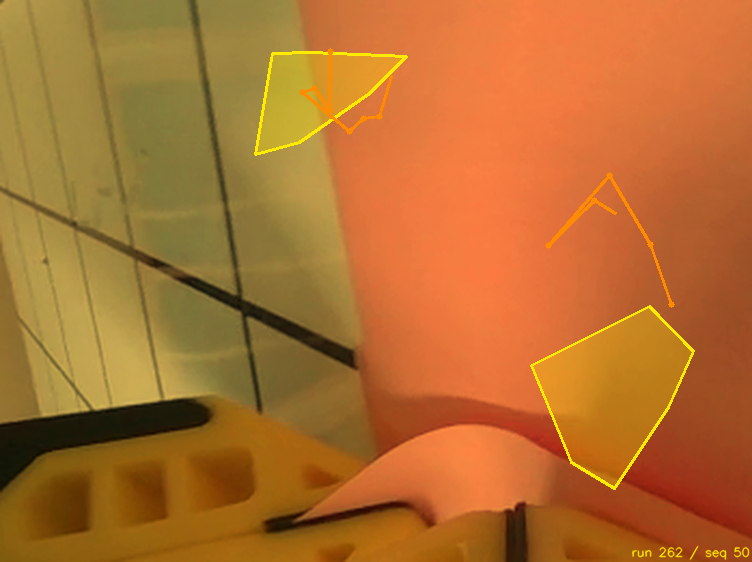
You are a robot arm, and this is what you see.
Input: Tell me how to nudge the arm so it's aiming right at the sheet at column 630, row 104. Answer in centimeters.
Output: 1.1 right, 4.6 up
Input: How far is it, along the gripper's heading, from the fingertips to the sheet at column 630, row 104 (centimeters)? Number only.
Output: 1.5
